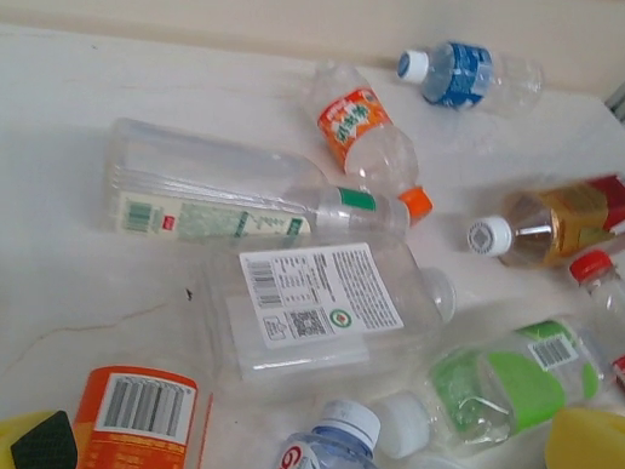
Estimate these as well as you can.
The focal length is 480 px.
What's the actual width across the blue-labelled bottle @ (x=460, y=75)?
Roughly 6.1 cm.

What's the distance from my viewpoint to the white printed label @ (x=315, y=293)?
Its depth is about 26.9 cm.

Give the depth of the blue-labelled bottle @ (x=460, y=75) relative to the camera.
Its depth is about 47.9 cm.

